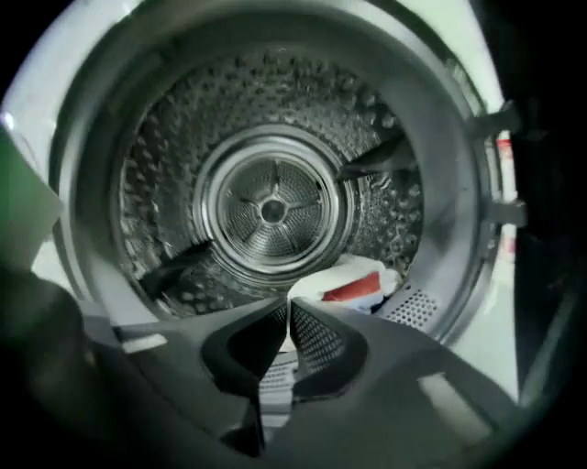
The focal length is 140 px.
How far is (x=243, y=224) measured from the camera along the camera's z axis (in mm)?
478

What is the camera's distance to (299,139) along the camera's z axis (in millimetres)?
401

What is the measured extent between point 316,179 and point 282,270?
341mm

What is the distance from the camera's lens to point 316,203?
1.513 feet

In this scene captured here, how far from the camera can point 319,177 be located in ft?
1.45

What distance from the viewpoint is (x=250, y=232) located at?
0.48m

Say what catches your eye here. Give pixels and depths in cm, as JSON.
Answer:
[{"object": "drum", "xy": [173, 147], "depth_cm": 31.4}]

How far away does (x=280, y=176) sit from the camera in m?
0.45

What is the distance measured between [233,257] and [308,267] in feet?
0.90

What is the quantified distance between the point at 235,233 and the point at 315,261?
1.002ft

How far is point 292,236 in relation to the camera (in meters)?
0.48

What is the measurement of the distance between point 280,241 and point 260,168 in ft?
0.86

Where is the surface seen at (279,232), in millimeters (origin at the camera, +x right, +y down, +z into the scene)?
(-41, 8, 483)

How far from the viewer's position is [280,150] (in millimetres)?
418

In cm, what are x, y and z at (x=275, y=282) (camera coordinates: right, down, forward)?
(-5.5, 18.8, 47.5)
